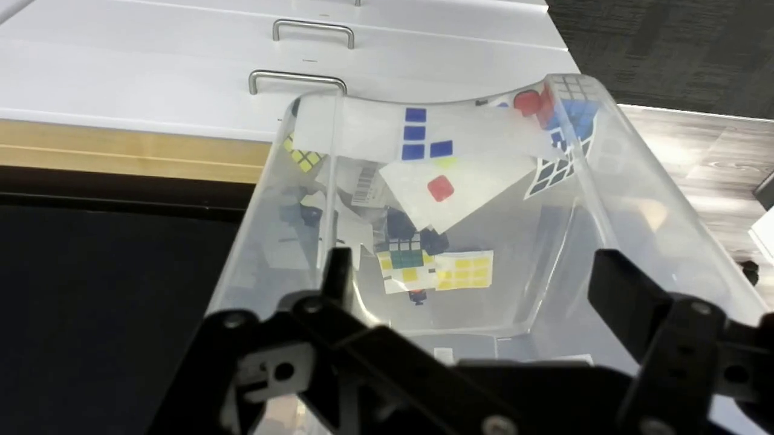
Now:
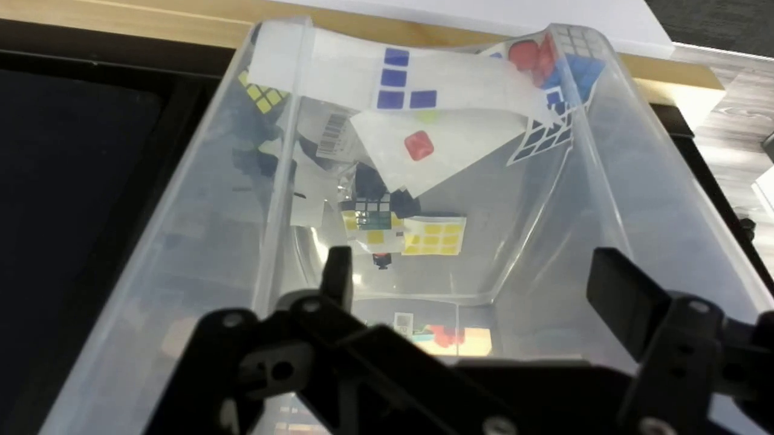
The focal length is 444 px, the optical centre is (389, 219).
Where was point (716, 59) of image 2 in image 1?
[699, 121]
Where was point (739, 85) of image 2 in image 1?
[724, 142]
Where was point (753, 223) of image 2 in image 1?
[756, 265]
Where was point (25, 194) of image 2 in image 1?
[172, 315]
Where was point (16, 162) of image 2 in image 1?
[161, 289]
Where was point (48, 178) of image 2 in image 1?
[184, 301]
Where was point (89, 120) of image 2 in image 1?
[205, 252]
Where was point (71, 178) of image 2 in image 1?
[200, 300]
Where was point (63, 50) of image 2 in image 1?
[182, 198]
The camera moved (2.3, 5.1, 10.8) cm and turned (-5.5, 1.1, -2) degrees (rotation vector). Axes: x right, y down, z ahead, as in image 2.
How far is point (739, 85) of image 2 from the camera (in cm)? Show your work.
In image 1: (724, 142)
Lens distortion: small
Corrected for the turn = (724, 142) rotated by (5.5, -1.1, 2) degrees = (721, 110)
Parallax in y = 110 - 85 = 25 px
Pixels from centre = 110 - 219 = -109 px
Depth = (focal length × move down - pixels from centre × move ahead) / parallax = (444 × 5.1 - (-109) × 10.8) / 25 = (2264.4 - (-1177.2)) / 25 = 3441.6 / 25 = 137.7 cm
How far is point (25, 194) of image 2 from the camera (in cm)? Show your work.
In image 1: (172, 315)
Lens distortion: small
Corrected for the turn = (172, 315) rotated by (5.5, -1.1, 2) degrees = (162, 264)
Parallax in x = 162 - 25 = 137 px
Pixels from centre = 162 - 389 = -227 px
Depth = (focal length × move right - pixels from centre × move ahead) / parallax = (444 × 2.3 - (-227) × 10.8) / 137 = (1021.2 - (-2451.6)) / 137 = 3472.8 / 137 = 25.3 cm
